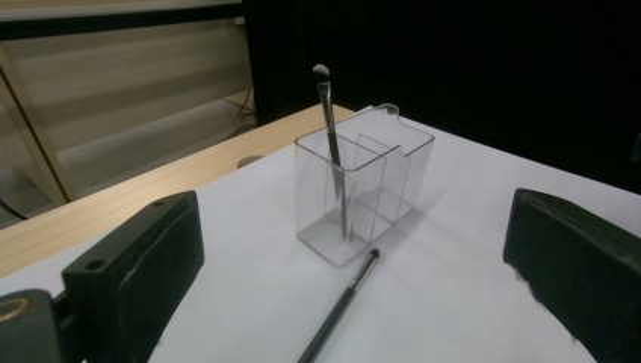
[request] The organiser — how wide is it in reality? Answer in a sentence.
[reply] Edge to edge, the organiser spans 0.146 m.
